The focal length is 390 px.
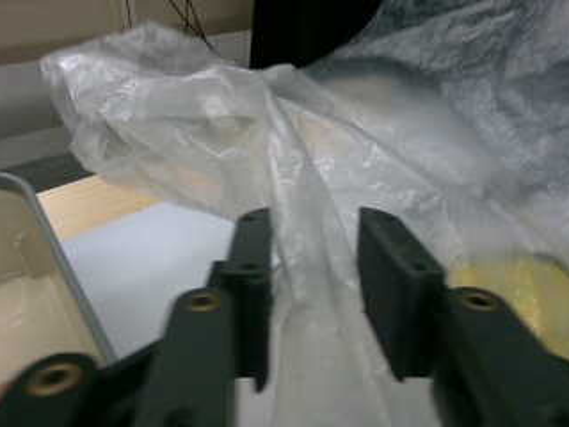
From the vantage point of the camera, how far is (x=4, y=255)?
265mm

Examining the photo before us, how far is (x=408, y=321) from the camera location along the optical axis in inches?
3.00

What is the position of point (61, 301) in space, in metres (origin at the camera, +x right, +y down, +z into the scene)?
(-0.156, 0.061, 0.267)

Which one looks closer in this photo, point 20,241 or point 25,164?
point 20,241

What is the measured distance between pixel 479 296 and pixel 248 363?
0.152 feet

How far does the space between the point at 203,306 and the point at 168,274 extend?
0.803 feet

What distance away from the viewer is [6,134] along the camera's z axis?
4.963ft

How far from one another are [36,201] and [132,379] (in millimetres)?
199

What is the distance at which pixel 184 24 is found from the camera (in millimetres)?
1494

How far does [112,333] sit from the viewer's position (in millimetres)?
261

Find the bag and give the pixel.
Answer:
[308, 178]

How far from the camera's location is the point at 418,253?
82 mm

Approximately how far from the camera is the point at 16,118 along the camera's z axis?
1.601m

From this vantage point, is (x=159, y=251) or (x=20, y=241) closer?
(x=20, y=241)

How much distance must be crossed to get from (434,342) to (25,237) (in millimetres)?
275

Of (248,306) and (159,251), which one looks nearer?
(248,306)

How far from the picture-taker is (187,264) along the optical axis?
0.308m

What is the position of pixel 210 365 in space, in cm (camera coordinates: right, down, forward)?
(-1.0, 2.1, 5.4)
